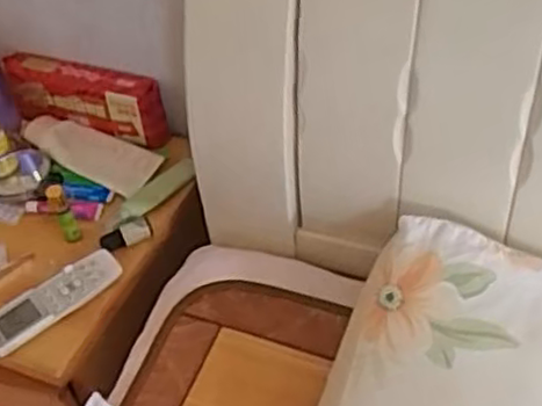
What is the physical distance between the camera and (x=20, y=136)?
3.327 ft

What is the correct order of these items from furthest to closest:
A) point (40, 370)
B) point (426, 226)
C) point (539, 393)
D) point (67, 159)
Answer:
point (67, 159) → point (40, 370) → point (426, 226) → point (539, 393)

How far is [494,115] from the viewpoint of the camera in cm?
74.3

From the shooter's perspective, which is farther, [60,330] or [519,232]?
[60,330]

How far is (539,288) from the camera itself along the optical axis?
654mm

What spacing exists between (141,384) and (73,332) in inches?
5.16

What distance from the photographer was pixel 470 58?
709 mm

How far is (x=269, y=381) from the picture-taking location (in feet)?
2.368

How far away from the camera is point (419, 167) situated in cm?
79.7

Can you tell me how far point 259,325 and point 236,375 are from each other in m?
0.058

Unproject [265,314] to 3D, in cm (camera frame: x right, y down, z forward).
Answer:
(-0.6, 11.3, 76.9)

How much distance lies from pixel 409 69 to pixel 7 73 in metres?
0.592

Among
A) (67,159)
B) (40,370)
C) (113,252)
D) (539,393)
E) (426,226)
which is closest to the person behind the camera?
(539,393)

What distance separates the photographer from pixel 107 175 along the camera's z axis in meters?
0.963

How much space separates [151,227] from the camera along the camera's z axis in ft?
3.001

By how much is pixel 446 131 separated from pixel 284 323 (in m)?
0.252

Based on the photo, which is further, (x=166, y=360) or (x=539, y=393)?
(x=166, y=360)

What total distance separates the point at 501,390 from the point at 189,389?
28.9cm

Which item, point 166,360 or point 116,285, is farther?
point 116,285

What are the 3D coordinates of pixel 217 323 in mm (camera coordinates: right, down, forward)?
(-54, 121, 767)

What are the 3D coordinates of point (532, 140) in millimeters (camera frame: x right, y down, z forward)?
(226, -54, 656)

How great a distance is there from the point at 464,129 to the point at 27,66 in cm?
58.4

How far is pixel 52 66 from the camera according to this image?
3.318 ft
